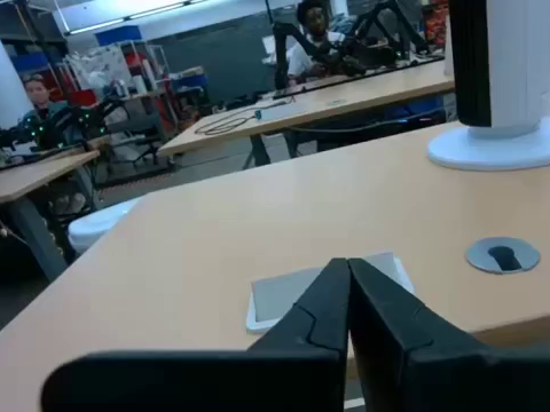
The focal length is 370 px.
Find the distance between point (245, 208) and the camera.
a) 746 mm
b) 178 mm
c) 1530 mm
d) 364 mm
a
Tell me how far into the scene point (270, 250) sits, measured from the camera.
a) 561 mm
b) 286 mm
a
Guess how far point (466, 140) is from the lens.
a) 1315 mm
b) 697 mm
b
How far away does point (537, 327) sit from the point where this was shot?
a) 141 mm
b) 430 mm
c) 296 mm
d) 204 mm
c
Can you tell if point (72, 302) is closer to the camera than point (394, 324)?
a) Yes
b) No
b
